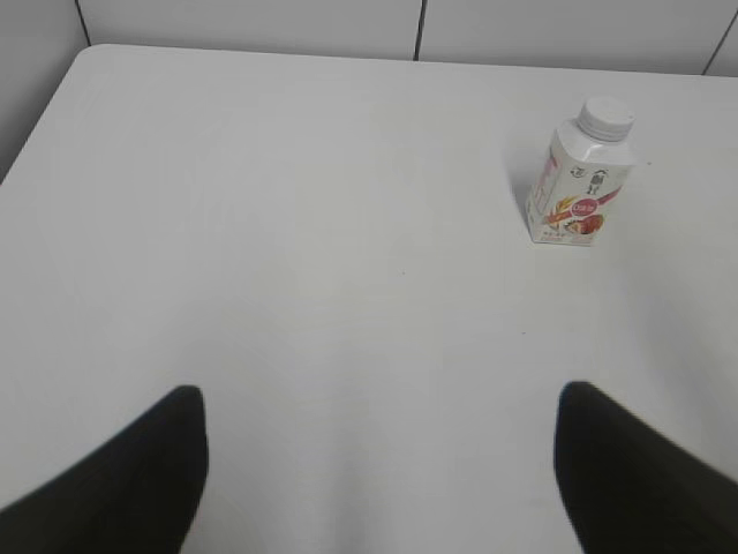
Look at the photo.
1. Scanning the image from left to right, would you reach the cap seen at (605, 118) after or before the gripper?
After.
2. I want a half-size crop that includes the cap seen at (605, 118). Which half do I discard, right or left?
Left.
